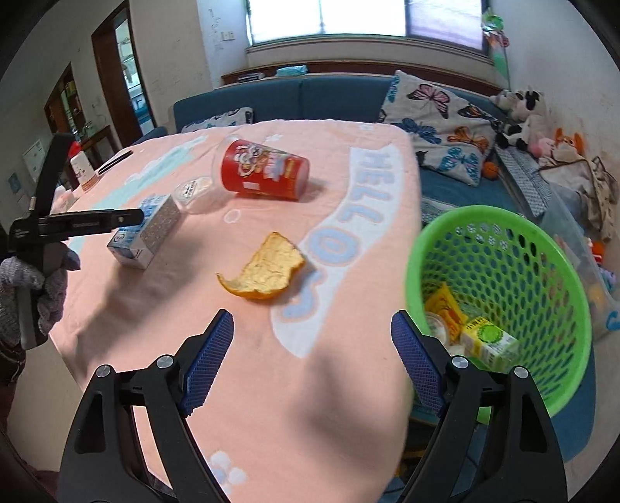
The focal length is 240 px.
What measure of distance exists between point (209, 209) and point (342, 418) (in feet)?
1.01

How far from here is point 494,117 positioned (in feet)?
2.60

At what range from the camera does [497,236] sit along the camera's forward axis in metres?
0.26

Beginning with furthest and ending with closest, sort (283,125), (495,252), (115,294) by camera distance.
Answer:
(283,125)
(495,252)
(115,294)

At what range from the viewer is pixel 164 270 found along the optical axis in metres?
0.25

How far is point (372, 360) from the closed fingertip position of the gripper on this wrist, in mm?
78

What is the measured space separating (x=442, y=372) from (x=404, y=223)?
223 millimetres

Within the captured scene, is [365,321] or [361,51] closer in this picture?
[365,321]

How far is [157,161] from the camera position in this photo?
520 millimetres

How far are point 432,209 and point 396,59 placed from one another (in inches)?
55.72

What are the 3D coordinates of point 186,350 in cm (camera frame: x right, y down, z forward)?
(-4.9, 3.9, 7.7)

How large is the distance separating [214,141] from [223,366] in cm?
54.5

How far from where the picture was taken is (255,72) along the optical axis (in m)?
1.31

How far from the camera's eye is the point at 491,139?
819 millimetres

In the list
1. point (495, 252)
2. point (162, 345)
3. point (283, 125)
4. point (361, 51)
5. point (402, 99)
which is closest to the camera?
point (162, 345)

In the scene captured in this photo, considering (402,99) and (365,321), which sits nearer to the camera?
(365,321)

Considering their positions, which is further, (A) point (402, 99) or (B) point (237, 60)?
(B) point (237, 60)

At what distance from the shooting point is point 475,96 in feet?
2.71

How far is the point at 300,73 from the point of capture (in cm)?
116.8

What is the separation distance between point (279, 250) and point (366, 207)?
0.424 feet

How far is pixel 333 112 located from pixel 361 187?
103.4cm

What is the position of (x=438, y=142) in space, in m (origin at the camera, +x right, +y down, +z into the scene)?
(0.561, -0.475, 0.882)

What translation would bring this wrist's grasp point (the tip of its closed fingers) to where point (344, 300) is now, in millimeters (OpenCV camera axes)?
(27, 9, 79)

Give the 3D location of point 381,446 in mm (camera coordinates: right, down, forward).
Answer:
(49, 139, 120)

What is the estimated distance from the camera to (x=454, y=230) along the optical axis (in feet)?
0.84

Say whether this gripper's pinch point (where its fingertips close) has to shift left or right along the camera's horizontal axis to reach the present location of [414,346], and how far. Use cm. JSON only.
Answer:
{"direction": "right", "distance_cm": 4.1}

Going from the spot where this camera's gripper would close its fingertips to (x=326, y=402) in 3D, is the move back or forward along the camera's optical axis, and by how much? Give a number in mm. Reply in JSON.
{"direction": "forward", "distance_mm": 19}
